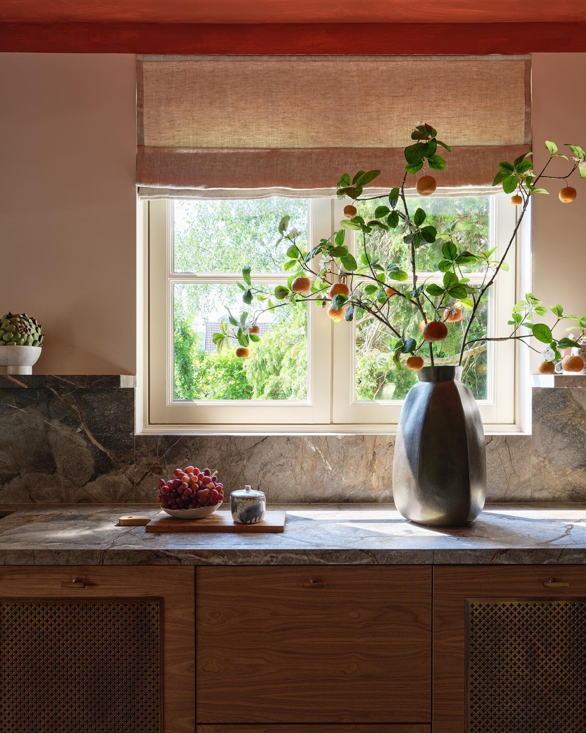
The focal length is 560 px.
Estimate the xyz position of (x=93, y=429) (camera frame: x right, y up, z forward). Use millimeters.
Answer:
(-739, -233, 2094)

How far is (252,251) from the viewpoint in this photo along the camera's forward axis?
2250 millimetres

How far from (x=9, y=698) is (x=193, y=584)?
1.95ft

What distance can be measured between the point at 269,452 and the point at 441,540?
739mm

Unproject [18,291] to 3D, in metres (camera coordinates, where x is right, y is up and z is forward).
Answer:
(-1.03, 0.28, 2.11)

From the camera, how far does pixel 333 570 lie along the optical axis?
1512 millimetres

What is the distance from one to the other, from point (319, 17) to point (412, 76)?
410 mm

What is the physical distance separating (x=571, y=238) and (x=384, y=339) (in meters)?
0.79

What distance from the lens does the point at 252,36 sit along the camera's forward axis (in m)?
2.14

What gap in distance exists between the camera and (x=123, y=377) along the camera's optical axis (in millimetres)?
1964

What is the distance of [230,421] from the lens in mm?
2225

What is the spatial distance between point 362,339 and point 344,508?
0.66 m

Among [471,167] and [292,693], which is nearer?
[292,693]

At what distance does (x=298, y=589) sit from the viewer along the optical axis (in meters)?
1.51

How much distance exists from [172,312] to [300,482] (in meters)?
0.83

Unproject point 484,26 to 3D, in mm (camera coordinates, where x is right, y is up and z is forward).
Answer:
(730, 1294, 2146)

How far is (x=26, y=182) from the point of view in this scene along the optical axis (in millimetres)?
2115

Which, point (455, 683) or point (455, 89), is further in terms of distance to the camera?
point (455, 89)

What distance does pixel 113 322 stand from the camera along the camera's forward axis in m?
2.11

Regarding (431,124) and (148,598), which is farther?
(431,124)

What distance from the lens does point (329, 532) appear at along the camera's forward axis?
1686mm
